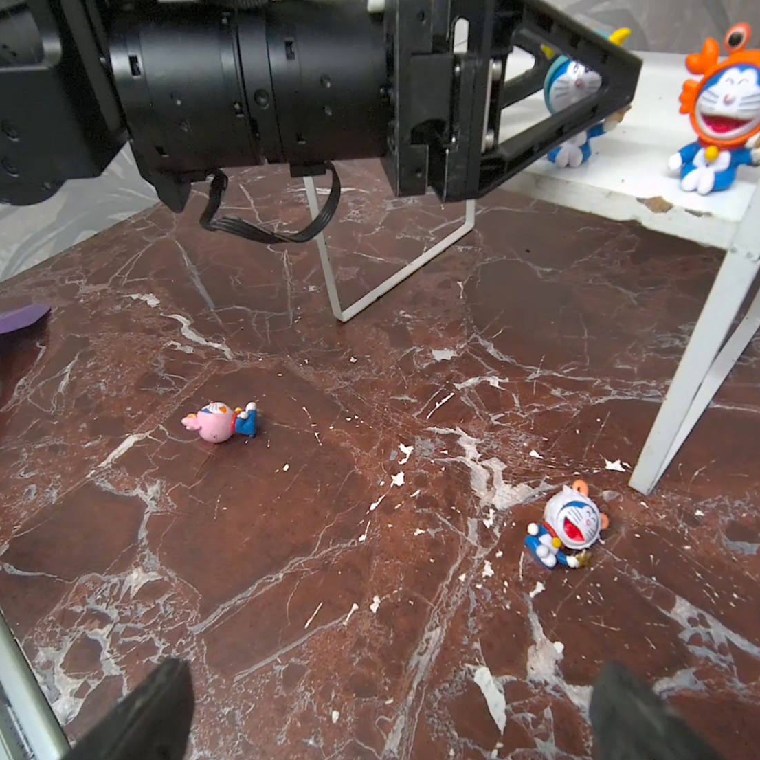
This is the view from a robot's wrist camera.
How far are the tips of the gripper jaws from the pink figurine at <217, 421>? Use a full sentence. Measured at the fingertips, my distance to the pink figurine at <217, 421> is 28.1 cm.
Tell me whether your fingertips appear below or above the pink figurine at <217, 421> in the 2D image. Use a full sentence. In the 2D image, the fingertips are below the pink figurine at <217, 421>.
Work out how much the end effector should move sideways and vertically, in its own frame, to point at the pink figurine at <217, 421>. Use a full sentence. Move the gripper 12.0 cm to the left and 7.1 cm down.
